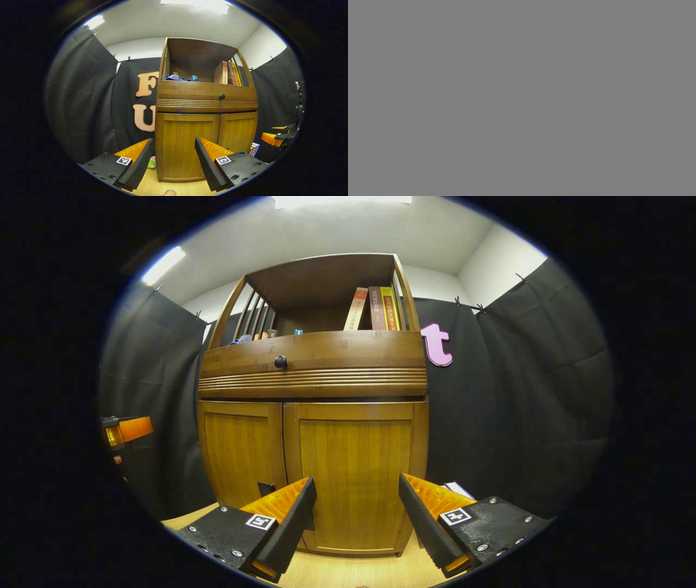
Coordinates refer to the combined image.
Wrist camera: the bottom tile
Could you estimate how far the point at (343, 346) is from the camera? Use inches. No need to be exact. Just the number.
12
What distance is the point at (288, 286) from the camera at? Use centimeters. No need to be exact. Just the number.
56
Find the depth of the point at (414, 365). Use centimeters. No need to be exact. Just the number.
30
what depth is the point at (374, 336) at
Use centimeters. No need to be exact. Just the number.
32
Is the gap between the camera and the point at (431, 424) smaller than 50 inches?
yes
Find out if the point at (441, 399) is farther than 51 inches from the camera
no
